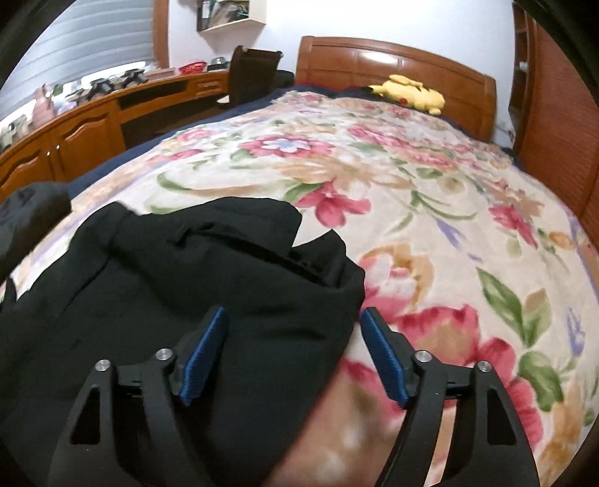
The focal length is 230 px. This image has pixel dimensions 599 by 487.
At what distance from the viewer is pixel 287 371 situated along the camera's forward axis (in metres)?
0.122

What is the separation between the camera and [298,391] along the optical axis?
0.116m

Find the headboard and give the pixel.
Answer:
(393, 56)

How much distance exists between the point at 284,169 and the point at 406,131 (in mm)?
744

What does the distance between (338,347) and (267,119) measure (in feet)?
2.595

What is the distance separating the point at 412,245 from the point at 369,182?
0.511 feet

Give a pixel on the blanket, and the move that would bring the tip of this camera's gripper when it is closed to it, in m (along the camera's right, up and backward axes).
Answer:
(431, 210), offset (0.211, 0.095, -0.176)

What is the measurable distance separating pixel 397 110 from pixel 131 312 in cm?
138.8

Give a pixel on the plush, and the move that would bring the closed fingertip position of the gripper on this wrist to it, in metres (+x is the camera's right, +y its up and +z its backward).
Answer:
(410, 94), offset (0.683, 0.934, -0.859)

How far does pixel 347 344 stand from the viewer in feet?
0.532

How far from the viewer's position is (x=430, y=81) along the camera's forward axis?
102.0 cm

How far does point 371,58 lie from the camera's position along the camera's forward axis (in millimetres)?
1107

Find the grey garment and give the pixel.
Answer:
[26,214]

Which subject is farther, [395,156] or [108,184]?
[395,156]

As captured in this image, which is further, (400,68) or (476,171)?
(400,68)

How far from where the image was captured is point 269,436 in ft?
0.307

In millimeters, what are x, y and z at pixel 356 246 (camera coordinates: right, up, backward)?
(70, 2, -247)

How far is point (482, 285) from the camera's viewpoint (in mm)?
198

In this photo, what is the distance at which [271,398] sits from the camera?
109 millimetres

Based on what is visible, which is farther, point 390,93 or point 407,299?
point 390,93

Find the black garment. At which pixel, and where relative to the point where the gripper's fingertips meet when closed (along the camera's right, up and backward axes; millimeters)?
(169,300), offset (-93, -2, -22)

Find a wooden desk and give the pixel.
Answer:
[94,124]

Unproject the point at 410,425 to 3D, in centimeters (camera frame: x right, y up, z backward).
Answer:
(2.9, -4.3, -3.9)
